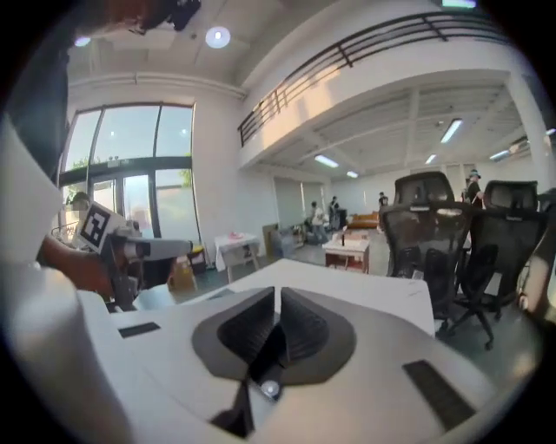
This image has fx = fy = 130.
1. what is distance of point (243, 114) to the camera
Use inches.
131.0
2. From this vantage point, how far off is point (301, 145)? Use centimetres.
297.9
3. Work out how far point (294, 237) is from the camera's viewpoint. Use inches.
187.4
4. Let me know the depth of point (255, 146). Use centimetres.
270.5
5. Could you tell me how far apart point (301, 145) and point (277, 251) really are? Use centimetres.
309.3
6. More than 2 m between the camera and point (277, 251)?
yep
